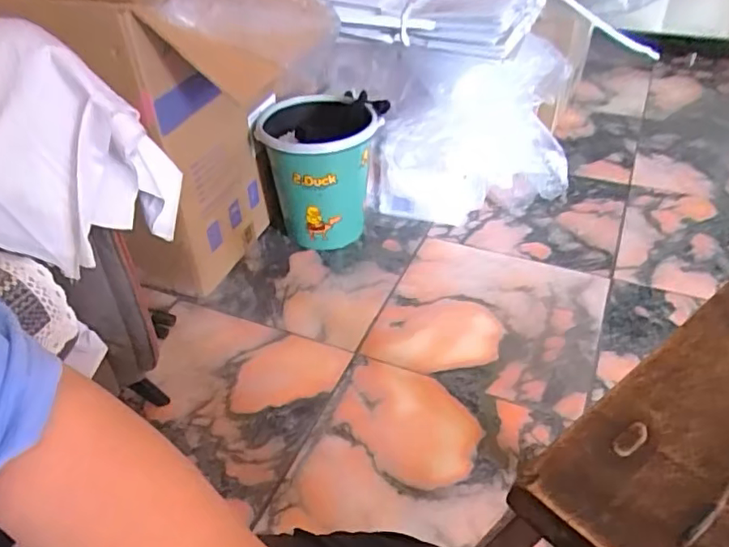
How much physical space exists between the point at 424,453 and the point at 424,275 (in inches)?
19.70

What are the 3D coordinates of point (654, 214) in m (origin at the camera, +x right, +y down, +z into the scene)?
(0.769, -0.151, 1.585)

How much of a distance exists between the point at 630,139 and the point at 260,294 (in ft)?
4.380

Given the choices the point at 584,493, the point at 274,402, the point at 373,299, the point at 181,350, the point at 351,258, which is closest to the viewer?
the point at 584,493

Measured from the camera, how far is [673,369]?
0.415 m

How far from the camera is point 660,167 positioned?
176.8cm

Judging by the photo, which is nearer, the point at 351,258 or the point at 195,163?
the point at 195,163

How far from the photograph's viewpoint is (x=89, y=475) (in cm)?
26.8

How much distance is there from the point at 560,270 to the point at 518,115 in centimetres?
38.7

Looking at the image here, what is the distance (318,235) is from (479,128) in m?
0.460

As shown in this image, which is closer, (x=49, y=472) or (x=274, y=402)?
(x=49, y=472)

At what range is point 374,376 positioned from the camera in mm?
1084

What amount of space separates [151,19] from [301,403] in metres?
0.682

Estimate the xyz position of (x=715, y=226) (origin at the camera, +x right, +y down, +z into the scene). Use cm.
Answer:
(90.2, -11.4, 154.0)

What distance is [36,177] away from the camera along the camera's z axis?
0.650 metres

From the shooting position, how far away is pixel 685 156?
1.836 m

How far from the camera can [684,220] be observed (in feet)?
5.111

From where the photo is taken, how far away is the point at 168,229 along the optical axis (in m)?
0.860

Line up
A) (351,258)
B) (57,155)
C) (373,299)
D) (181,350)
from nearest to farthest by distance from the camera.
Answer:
(57,155), (181,350), (373,299), (351,258)

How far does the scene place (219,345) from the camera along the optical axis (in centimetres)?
117.1

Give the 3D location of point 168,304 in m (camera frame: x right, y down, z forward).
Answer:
(-0.452, 0.073, 1.292)

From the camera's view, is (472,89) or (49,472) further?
(472,89)

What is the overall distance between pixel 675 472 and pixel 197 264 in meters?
1.108
